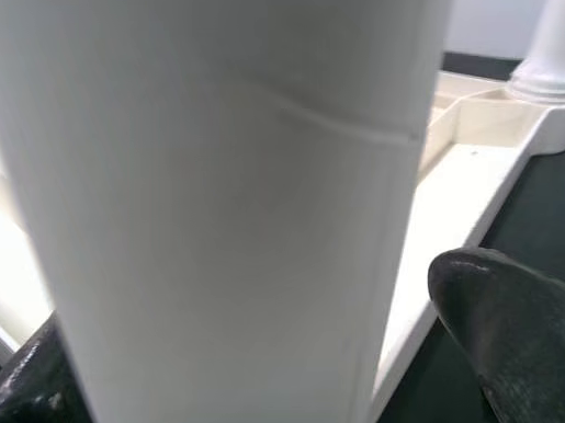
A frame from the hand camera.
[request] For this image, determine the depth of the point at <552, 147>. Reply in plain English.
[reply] I'd estimate 299 mm.
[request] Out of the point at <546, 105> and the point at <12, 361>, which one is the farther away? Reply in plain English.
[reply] The point at <546, 105> lies farther out.
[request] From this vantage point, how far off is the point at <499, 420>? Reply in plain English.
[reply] Somewhere near 74 mm.
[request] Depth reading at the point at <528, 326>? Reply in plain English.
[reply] It's roughly 67 mm from the lens.
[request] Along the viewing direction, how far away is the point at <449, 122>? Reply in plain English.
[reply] 301 mm.
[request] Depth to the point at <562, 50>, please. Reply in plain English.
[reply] 285 mm or so.
